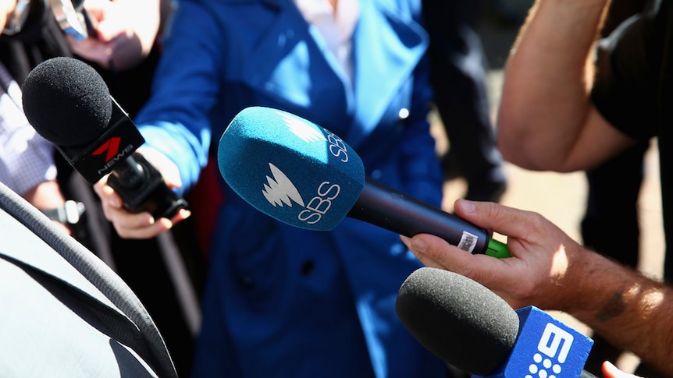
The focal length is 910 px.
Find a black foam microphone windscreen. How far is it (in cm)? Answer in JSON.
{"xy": [457, 319], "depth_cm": 71.9}
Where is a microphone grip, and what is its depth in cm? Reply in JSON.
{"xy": [420, 220], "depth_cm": 81.3}
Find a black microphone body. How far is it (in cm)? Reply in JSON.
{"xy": [94, 133], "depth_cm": 80.6}
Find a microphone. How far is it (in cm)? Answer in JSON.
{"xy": [325, 181], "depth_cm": 77.2}
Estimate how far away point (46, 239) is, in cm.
72.6
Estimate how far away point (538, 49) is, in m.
1.14
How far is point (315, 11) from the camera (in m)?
1.08
